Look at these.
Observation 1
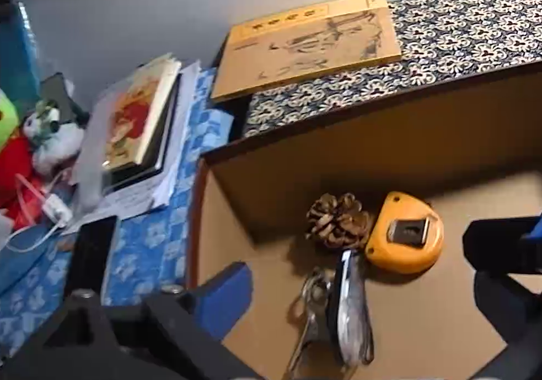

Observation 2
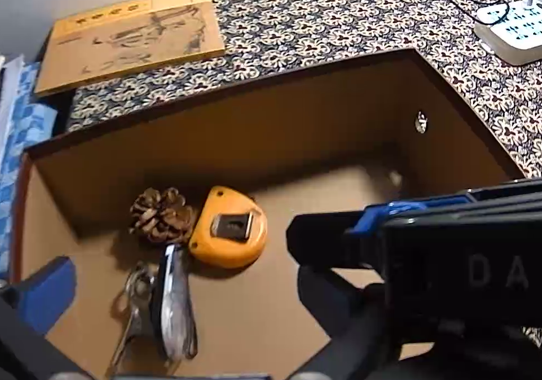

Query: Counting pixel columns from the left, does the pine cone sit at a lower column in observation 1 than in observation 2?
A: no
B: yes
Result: A: no
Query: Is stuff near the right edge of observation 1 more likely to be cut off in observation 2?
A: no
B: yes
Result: A: no
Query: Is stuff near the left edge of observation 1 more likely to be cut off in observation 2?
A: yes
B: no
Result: A: yes
